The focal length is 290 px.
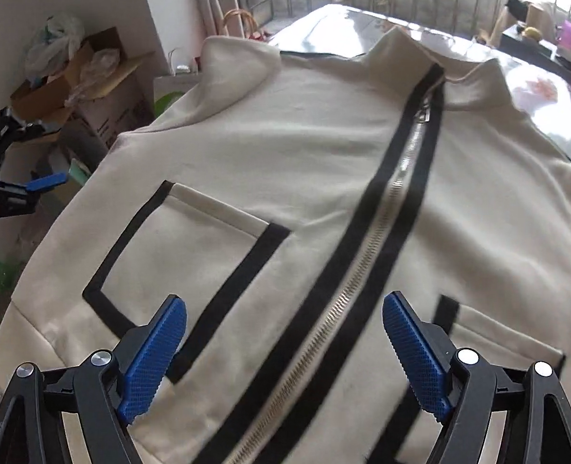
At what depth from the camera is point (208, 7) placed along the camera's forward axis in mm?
835

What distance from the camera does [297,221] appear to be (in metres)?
0.191

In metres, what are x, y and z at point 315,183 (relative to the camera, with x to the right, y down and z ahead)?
(0.021, -0.034, 0.207)

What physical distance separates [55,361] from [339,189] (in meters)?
0.244

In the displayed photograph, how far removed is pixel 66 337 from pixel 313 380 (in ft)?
0.562

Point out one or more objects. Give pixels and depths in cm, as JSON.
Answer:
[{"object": "large cream jacket", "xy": [325, 195], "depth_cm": 20.0}]

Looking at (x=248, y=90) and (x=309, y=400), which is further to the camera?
(x=248, y=90)

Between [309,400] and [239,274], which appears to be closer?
[309,400]

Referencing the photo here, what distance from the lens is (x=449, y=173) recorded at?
0.201 m

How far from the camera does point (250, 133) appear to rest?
246 mm

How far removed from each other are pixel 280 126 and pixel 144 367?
0.731 ft

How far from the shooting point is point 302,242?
0.606ft

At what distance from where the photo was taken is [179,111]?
0.914ft

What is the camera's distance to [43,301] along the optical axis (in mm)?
172

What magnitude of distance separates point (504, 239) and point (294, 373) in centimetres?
16.9

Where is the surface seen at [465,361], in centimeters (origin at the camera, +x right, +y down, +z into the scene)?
(5.3, 3.8, 6.8)

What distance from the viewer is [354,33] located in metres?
0.382
